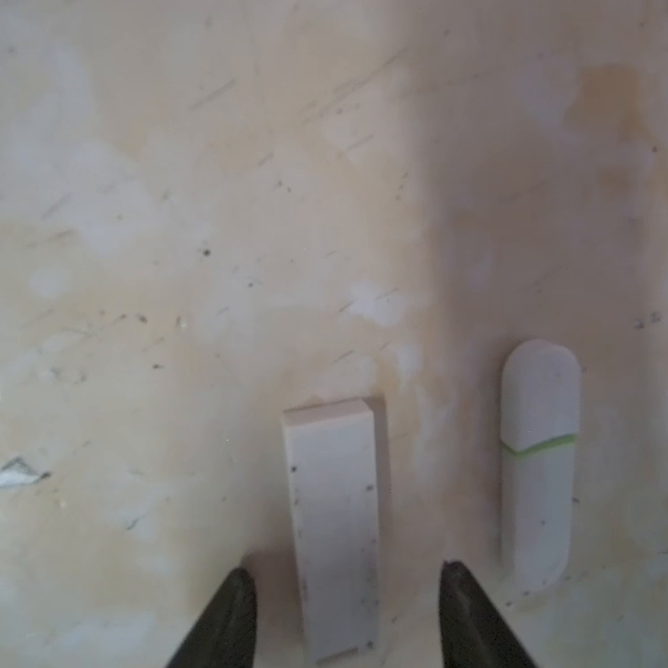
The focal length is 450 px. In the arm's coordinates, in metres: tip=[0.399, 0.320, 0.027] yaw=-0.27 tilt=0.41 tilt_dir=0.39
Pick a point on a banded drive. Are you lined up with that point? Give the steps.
Banded drive: at (538, 461)
Spot straight below the gripper: (339, 572)
Offset right in the picture ≈ 0.046 m
Offset up in the picture ≈ 0.021 m
Picture right, in the arm's axes = (cos(yaw), sin(yaw)) = (cos(-0.27), sin(-0.27)) = (0.964, -0.267)
Picture up, in the arm's axes = (-sin(yaw), cos(yaw)) = (0.267, 0.964)
Move = offset right · picture right + offset up · picture up = 0.046 · (0.964, -0.267) + 0.021 · (0.267, 0.964) = (0.050, 0.008) m
New position = tip + move = (0.399, 0.320) + (0.050, 0.008) = (0.449, 0.328) m
Length of the move = √(0.050² + 0.008²) = 0.051 m
Lined up (within 0.02 m)? 0.051 ≥ 0.02, so no
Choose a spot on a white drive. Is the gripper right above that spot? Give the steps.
White drive: at (335, 497)
Spot straight below the gripper: (339, 572)
Offset right in the picture ≈ -0.002 m
Offset up in the picture ≈ 0.020 m
Picture right, in the arm's axes = (cos(yaw), sin(yaw)) = (cos(-0.27), sin(-0.27)) = (0.964, -0.267)
Picture up, in the arm's axes = (-sin(yaw), cos(yaw)) = (0.267, 0.964)
Move = offset right · picture right + offset up · picture up = -0.002 · (0.964, -0.267) + 0.020 · (0.267, 0.964) = (0.003, 0.020) m
New position = tip + move = (0.399, 0.320) + (0.003, 0.020) = (0.402, 0.340) m
Length of the move = √(0.003² + 0.020²) = 0.02022 m
Lined up (within 0.02 m)? 0.02022 ≥ 0.02, so no
